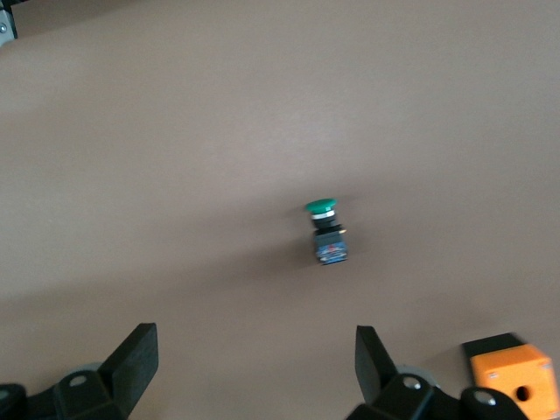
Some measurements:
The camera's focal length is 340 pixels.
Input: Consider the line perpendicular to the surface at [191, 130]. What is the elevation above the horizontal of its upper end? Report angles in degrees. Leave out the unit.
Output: 90
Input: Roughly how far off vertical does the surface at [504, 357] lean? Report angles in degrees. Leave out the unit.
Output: 2
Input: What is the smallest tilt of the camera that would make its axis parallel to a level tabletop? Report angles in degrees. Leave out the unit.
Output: 82
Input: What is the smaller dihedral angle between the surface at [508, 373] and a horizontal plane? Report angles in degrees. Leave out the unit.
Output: 2
